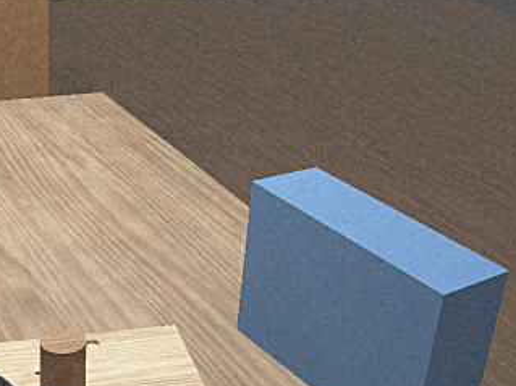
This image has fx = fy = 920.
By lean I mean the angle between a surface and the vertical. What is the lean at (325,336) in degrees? 0°
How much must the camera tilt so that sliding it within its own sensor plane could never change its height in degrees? 66°
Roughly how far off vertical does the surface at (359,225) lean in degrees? 90°
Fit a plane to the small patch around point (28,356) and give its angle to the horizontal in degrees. 0°
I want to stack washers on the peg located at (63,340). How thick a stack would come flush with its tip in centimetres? 5 cm
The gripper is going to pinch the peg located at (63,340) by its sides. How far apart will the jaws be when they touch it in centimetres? 3 cm
